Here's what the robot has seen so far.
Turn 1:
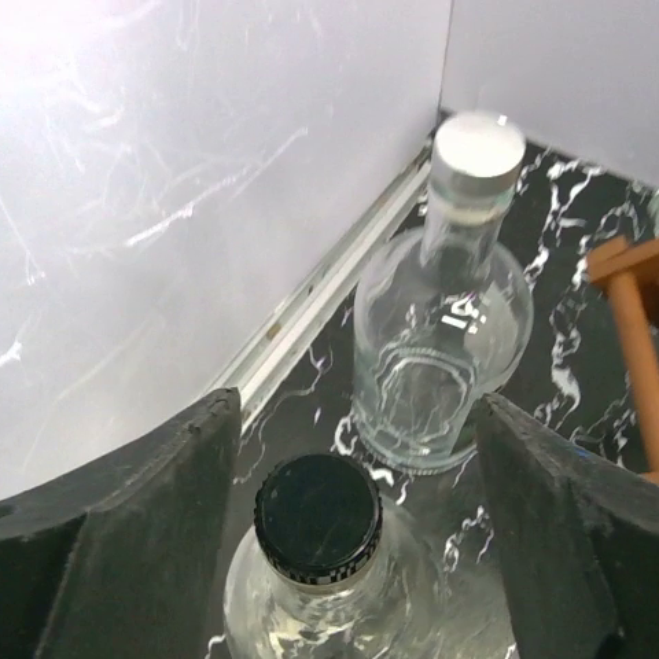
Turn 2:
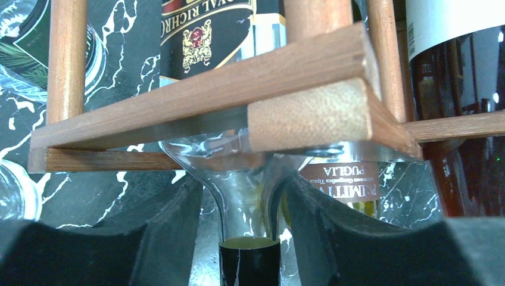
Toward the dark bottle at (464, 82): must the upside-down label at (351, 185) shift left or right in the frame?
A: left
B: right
B: right
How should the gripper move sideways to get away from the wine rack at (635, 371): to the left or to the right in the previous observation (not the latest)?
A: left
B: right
A: left
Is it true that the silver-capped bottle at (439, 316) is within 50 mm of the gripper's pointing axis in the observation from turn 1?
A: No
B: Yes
A: No
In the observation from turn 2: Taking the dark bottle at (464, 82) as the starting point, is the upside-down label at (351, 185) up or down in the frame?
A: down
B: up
A: down
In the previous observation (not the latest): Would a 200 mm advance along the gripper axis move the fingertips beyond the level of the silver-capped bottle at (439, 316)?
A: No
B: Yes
B: Yes
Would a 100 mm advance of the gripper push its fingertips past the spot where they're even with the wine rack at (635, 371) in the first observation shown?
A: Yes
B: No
A: Yes
